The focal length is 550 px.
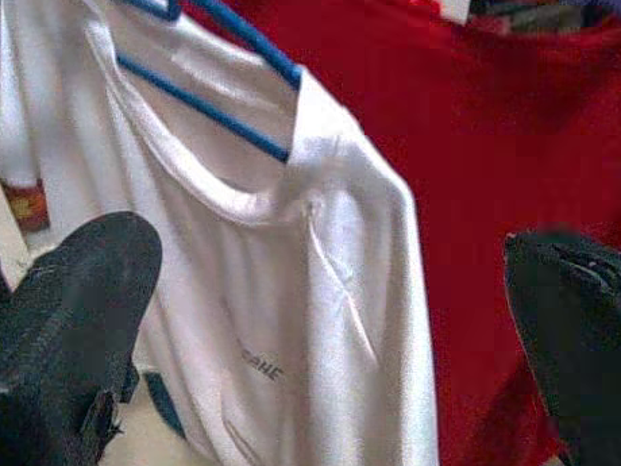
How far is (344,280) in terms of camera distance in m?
0.270

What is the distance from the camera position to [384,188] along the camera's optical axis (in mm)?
239

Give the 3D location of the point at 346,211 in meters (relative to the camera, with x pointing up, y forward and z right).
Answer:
(0.010, 0.254, 0.016)

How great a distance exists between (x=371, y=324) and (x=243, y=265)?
0.100 meters

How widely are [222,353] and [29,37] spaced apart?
10.33 inches

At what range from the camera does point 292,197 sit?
27.0cm

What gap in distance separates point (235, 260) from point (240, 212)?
55 mm

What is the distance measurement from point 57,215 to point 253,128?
208 millimetres

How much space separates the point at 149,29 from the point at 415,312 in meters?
0.189

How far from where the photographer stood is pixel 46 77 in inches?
12.57

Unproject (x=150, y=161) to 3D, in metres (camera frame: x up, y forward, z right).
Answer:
(0.043, 0.328, -0.097)

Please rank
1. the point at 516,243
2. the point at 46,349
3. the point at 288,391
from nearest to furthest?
the point at 46,349
the point at 516,243
the point at 288,391

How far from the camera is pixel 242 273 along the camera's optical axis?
0.346m

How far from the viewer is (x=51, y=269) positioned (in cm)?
7.4

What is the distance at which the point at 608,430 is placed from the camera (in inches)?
3.06

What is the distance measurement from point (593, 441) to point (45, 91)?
338 millimetres

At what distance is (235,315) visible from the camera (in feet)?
1.286

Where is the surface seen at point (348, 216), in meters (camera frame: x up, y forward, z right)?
(0.008, 0.255, 0.017)

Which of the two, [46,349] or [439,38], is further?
[439,38]

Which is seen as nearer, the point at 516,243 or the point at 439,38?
the point at 516,243

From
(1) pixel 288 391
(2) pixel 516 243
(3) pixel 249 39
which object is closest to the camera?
(2) pixel 516 243

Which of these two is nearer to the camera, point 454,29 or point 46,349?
point 46,349

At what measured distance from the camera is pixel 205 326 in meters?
0.424
